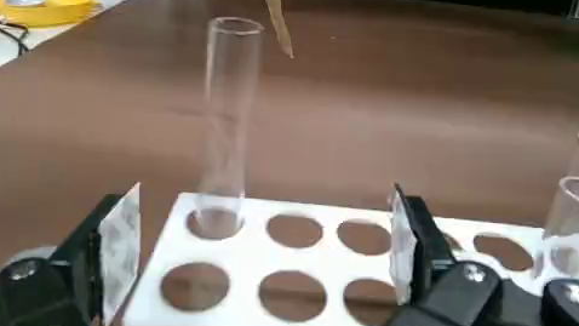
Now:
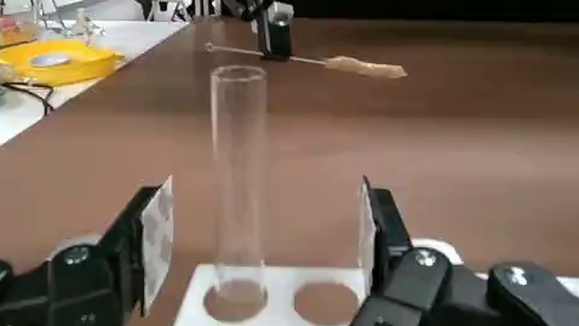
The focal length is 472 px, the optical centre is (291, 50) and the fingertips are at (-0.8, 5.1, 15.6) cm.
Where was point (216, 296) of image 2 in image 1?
[200, 219]
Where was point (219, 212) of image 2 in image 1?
[203, 153]
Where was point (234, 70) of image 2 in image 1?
[231, 22]
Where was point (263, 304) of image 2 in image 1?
[240, 227]
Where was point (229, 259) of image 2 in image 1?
[211, 191]
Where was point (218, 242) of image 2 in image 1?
[200, 177]
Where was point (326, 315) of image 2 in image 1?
[296, 239]
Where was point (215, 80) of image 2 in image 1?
[212, 31]
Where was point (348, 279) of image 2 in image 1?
[317, 213]
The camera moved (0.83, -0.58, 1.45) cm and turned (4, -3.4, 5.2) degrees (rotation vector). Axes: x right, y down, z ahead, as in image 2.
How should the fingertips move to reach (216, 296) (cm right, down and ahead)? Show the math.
In image 1: (200, 219)
Lens distortion: small
With the camera's turn undone = (200, 219) rotated by (-4, 3.4, -5.2) degrees = (244, 262)
Disparity in y = 262 - 296 = -34 px
Pixels from centre = 262 - 50 = 212 px
Depth = (focal length * move down - pixels from centre * move ahead) / disparity = (472 * (-0.58) - 212 * 1.45) / (-34) = (-273.76 - 307.4) / (-34) = -581.16 / (-34) = 17.1 cm
Right of the camera = (x - centre x) * depth / focal length = (216 - 291) * 17.1 / 472 = -2.7 cm
Down from the camera = (y - centre y) * depth / focal length = (296 - 50) * 17.1 / 472 = 8.9 cm
Offset = (right, down, depth) - fingertips = (-2.7, 8.9, 17.1) - (-0.8, 5.1, 15.6) = (-1.9, 3.8, 1.5) cm
Between the fingers? no
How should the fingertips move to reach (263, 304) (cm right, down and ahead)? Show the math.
In image 1: (240, 227)
Lens distortion: small
With the camera's turn undone = (240, 227) rotated by (-4, 3.4, -5.2) degrees = (285, 268)
Disparity in y = 268 - 304 = -36 px
Pixels from centre = 268 - 50 = 218 px
Depth = (focal length * move down - pixels from centre * move ahead) / disparity = (472 * (-0.58) - 218 * 1.45) / (-36) = (-273.76 - 316.1) / (-36) = -589.86 / (-36) = 16.4 cm
Right of the camera = (x - centre x) * depth / focal length = (263 - 291) * 16.4 / 472 = -1.0 cm
Down from the camera = (y - centre y) * depth / focal length = (304 - 50) * 16.4 / 472 = 8.8 cm
Offset = (right, down, depth) - fingertips = (-1.0, 8.8, 16.4) - (-0.8, 5.1, 15.6) = (-0.2, 3.7, 0.8) cm
Between the fingers? no
